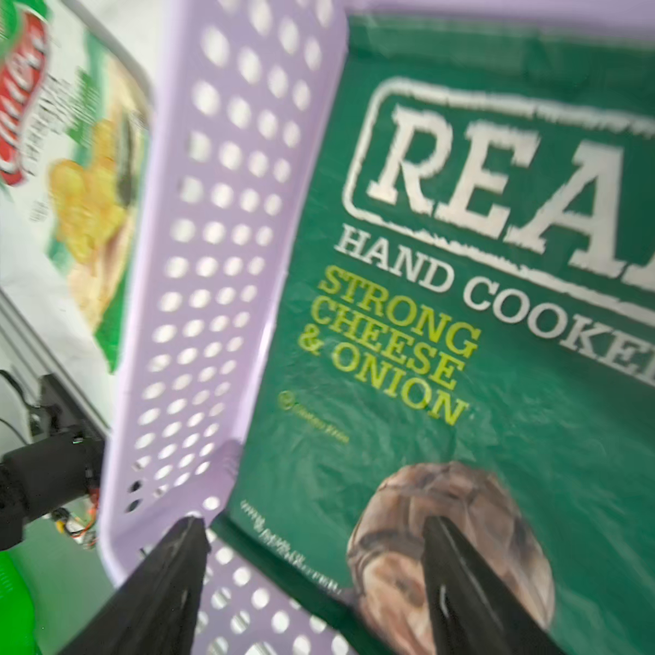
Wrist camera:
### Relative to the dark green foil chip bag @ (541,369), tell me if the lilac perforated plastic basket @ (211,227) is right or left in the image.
left

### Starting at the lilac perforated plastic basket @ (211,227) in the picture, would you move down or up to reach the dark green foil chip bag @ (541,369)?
down

